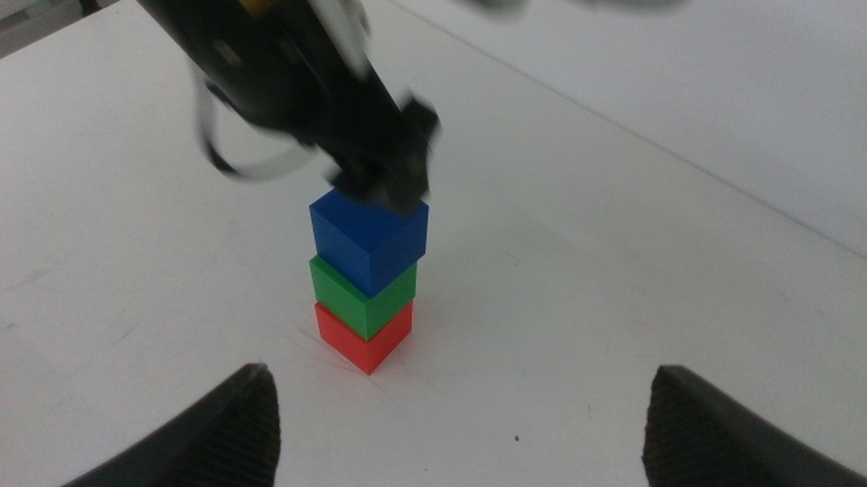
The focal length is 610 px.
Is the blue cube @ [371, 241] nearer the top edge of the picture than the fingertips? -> yes
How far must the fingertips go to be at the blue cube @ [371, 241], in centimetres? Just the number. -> 23.0
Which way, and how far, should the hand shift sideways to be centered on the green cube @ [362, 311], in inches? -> left: 2.1
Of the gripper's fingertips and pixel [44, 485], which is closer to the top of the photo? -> the gripper's fingertips
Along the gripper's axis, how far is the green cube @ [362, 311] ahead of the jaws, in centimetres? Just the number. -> 24.7
